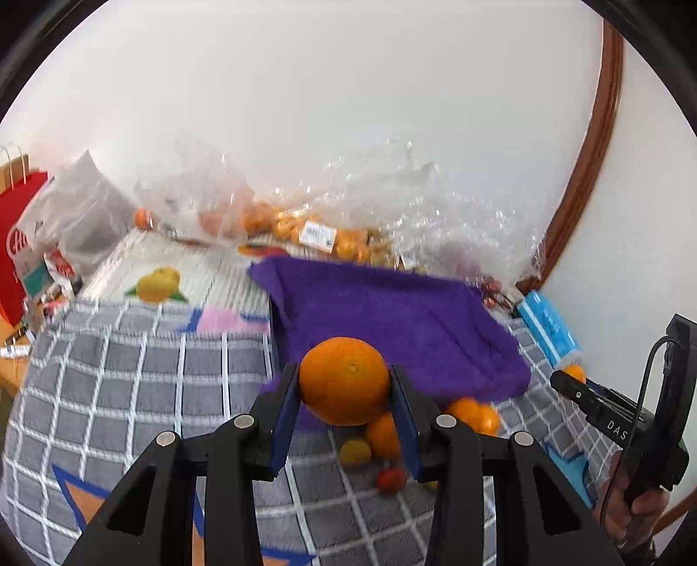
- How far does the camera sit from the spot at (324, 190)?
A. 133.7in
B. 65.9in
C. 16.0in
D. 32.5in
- C.
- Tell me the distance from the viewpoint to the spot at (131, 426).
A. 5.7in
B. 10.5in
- A.
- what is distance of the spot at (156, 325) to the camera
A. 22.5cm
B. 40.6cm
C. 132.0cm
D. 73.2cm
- A.
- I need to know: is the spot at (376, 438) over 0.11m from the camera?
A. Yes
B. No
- A.
